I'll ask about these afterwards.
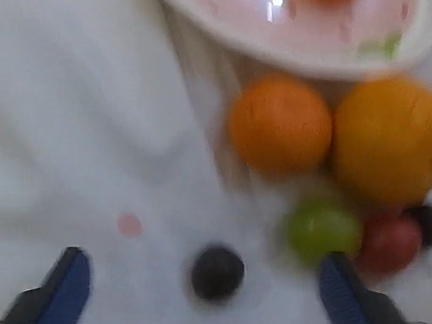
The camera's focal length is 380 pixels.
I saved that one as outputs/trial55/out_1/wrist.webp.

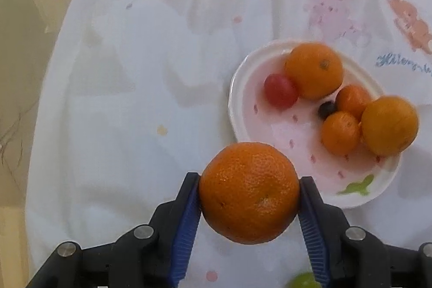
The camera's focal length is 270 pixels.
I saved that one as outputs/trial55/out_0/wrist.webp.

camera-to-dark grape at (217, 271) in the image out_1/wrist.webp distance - 15 cm
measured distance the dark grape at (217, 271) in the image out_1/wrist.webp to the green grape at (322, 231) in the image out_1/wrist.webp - 5 cm
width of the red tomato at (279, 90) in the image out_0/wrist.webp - 4 cm
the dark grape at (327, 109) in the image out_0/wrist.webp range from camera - 28 cm
